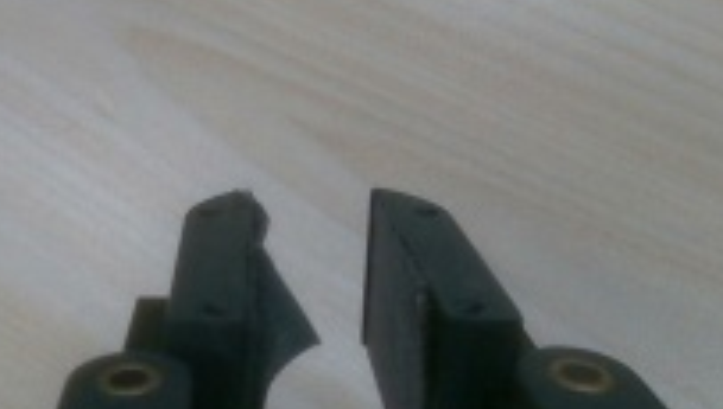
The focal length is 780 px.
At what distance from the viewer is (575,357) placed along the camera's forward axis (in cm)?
7.7

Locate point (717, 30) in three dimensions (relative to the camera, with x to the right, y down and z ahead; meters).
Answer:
(0.078, -0.039, 0.186)

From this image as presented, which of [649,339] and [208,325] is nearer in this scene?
[208,325]

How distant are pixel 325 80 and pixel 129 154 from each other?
4.6cm

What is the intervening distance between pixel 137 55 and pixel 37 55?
23 mm

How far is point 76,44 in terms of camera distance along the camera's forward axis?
169 mm

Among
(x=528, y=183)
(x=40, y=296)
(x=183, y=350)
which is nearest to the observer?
(x=183, y=350)

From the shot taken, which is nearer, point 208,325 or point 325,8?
point 208,325

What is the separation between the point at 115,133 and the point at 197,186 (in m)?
0.022

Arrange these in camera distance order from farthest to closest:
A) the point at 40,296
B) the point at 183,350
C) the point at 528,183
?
the point at 528,183 → the point at 40,296 → the point at 183,350

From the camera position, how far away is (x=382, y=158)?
0.542 feet

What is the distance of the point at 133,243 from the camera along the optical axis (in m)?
0.152

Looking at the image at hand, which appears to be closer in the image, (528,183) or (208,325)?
(208,325)

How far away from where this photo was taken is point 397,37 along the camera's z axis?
0.178m

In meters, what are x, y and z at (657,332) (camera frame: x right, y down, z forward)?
(0.055, 0.024, 0.156)

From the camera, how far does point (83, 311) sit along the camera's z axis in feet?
0.477

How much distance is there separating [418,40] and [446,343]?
0.113 metres

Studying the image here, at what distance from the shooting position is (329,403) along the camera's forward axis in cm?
14.3

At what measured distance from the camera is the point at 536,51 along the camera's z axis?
0.179m

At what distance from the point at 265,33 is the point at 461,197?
5.7 cm

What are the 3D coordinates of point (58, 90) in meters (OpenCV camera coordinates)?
(-0.067, -0.026, 0.164)

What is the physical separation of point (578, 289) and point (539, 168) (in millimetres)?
26

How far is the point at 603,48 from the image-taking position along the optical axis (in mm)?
181
